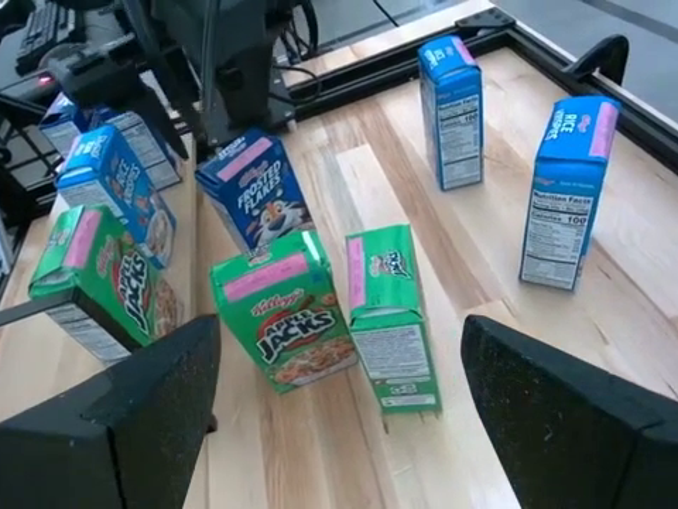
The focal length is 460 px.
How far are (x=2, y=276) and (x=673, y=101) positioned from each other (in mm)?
2181

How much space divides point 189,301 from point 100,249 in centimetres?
12.3

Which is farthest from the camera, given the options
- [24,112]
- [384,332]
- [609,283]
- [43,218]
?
[43,218]

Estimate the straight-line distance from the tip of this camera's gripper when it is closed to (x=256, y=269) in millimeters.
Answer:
185

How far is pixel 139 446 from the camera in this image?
62 millimetres

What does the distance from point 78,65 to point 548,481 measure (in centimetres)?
30.4

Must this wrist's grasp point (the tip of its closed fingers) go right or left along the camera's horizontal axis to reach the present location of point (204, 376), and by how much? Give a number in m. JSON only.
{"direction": "left", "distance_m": 0.028}

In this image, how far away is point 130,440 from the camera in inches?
2.35

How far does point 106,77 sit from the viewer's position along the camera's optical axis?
0.862 feet

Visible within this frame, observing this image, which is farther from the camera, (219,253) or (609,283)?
(219,253)

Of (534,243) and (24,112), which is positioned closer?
(534,243)

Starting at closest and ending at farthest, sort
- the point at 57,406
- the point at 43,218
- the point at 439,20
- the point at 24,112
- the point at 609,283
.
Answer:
the point at 57,406 < the point at 609,283 < the point at 24,112 < the point at 43,218 < the point at 439,20

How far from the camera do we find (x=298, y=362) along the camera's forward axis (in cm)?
34.5

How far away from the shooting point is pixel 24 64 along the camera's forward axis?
2.916 feet

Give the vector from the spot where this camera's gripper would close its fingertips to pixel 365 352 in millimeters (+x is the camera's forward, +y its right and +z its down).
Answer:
(162, 14, 39)

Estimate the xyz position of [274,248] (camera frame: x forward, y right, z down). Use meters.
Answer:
(0.293, -0.042, -0.004)

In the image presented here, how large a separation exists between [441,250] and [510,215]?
0.241 feet

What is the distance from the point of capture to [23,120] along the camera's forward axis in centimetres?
55.7

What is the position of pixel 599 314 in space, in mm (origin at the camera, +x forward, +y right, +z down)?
(353, 193, 45)

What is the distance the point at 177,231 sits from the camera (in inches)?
18.44

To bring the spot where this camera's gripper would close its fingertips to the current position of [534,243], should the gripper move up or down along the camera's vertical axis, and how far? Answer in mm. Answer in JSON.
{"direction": "up", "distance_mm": 27}

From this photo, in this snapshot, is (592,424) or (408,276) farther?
(408,276)

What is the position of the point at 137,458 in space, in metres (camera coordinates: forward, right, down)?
(0.062, -0.029, 0.029)

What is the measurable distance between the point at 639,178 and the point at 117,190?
0.46 metres

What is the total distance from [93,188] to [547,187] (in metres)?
0.33

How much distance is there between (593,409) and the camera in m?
0.07

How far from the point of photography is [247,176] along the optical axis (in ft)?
1.27
